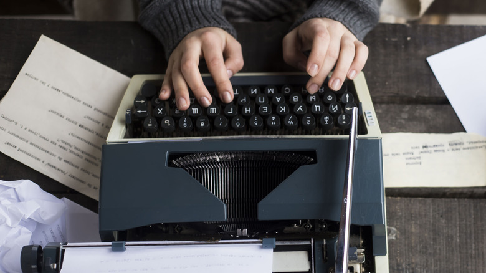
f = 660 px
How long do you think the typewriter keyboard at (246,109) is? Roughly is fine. Approx. 0.30 m
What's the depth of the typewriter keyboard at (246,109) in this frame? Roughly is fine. Approx. 0.77 m
